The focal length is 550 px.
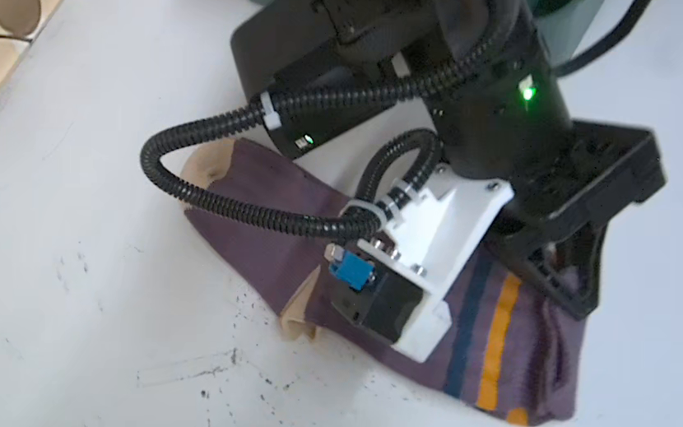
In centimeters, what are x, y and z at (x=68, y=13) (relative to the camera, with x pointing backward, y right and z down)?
(-59.0, -32.5, -22.4)

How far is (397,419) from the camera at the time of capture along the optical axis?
14.10 inches

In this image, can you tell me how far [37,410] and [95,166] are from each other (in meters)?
0.209

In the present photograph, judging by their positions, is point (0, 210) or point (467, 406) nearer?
point (467, 406)

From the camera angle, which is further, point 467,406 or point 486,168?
point 467,406

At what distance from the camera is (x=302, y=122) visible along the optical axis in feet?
0.832

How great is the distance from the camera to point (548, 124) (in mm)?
269

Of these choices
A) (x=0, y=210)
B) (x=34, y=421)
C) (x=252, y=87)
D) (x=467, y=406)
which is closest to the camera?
(x=252, y=87)

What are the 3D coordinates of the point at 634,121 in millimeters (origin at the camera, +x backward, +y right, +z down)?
(-388, 175, -56)

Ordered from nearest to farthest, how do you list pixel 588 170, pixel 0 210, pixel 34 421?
pixel 588 170 → pixel 34 421 → pixel 0 210

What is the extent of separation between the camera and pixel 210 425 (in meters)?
0.384

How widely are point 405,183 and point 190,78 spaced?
29.5 cm

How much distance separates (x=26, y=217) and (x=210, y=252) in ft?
0.715

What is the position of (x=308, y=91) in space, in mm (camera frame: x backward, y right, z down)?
(-241, -16, -50)

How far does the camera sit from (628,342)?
1.141 ft

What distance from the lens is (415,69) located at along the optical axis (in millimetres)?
258

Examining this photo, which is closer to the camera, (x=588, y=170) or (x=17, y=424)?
(x=588, y=170)

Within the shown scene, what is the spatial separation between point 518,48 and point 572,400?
0.192 meters

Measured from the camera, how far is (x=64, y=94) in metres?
0.542

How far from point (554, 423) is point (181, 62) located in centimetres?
40.1

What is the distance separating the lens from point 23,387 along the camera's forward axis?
0.432 meters

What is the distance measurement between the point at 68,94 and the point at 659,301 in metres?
0.526

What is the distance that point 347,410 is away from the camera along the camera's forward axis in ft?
1.203
